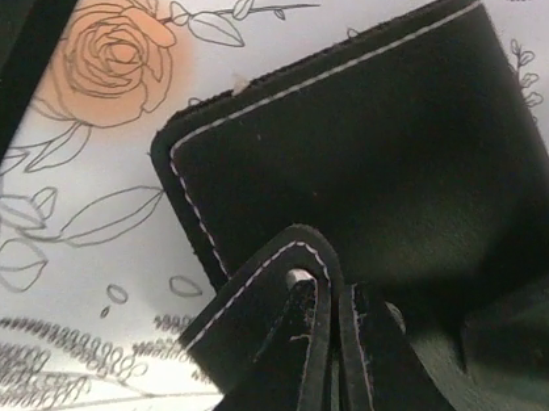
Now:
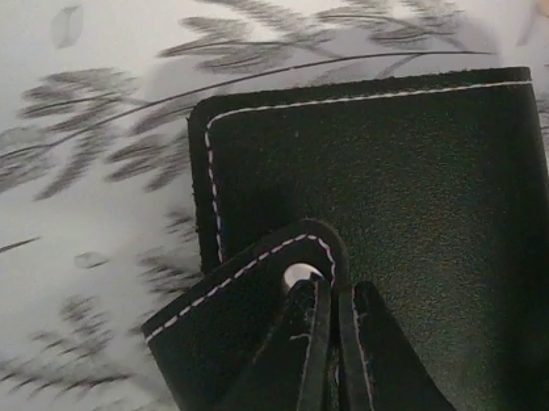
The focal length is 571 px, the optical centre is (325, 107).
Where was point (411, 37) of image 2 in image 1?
out of view
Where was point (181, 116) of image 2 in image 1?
out of view
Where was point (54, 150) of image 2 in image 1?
out of view
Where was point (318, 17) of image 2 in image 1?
out of view
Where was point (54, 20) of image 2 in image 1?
out of view
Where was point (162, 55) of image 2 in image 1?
out of view
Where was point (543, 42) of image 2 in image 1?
out of view
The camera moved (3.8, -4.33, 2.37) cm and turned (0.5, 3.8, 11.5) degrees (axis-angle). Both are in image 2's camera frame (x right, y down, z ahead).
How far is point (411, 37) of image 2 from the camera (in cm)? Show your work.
In image 1: out of view, so can't triangulate
Estimated depth ≈ 13.1 cm
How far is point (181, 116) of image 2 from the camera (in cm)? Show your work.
In image 1: out of view, so can't triangulate
Estimated depth ≈ 11.2 cm
